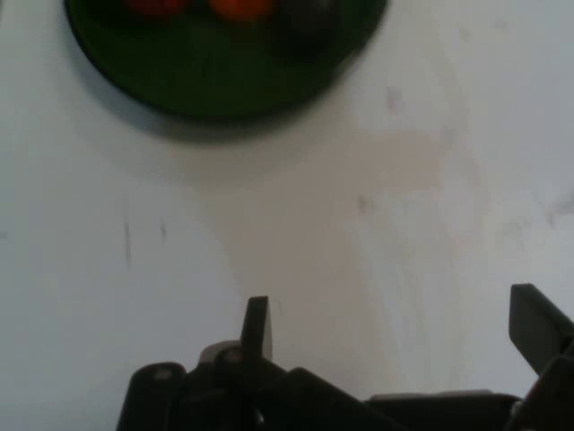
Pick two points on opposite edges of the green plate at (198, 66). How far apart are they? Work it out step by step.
Real span ~ 16.3 cm
Opposite edges: (91, 61), (349, 61)
Apparent span = 349 - 91 = 258 px
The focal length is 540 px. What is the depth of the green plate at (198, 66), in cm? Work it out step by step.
Distance = focal length * real span / apparent span = 540 * 16.3 / 258 = 34.1 cm
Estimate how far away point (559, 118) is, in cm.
36.2
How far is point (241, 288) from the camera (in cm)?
34.4
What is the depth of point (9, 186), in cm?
36.3
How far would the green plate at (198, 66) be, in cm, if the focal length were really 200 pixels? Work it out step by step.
Distance = focal length * real span / apparent span = 200 * 16.3 / 258 = 12.6 cm
